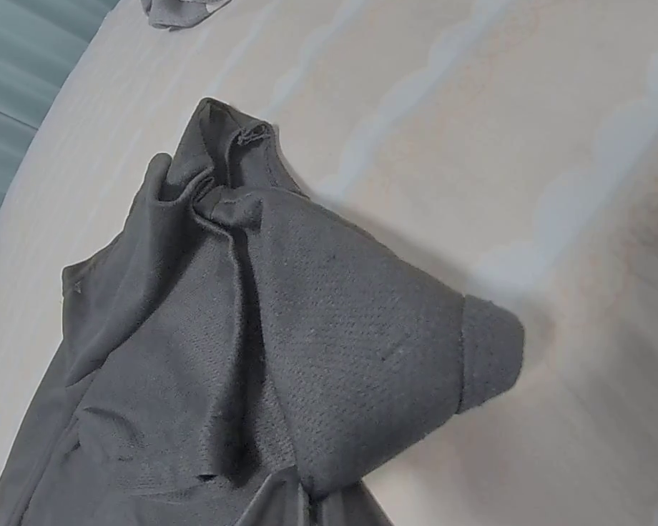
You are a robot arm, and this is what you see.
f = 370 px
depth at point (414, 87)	5.5 inches
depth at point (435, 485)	3.6 inches
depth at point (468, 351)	3.5 inches
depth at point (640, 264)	3.1 inches
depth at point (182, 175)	6.8 inches
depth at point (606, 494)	2.7 inches
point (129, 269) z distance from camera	7.3 inches
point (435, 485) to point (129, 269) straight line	7.0 inches
